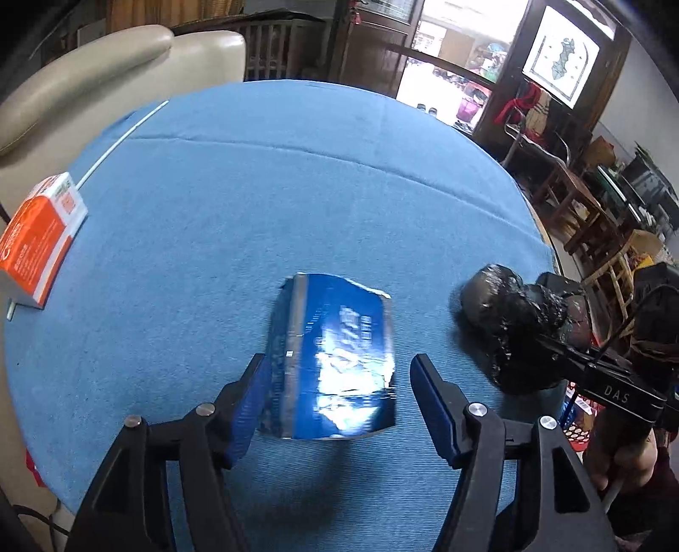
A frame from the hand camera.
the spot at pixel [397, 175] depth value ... 29.4 cm
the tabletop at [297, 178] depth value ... 25.8 cm
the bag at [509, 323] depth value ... 15.4 cm
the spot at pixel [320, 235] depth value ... 21.8 cm
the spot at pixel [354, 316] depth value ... 13.6 cm
